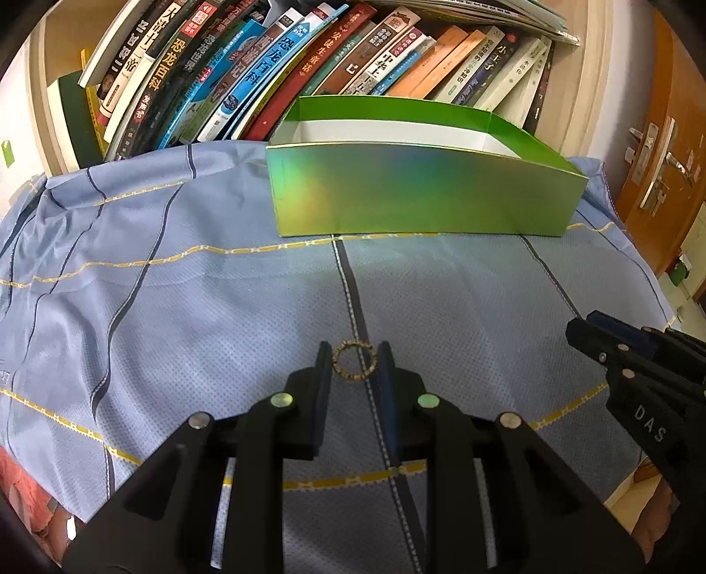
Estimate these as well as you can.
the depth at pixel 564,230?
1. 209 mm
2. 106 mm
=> 1. 209 mm
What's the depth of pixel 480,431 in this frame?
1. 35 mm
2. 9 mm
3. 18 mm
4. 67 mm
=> 4. 67 mm
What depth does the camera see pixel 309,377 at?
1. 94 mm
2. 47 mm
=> 1. 94 mm
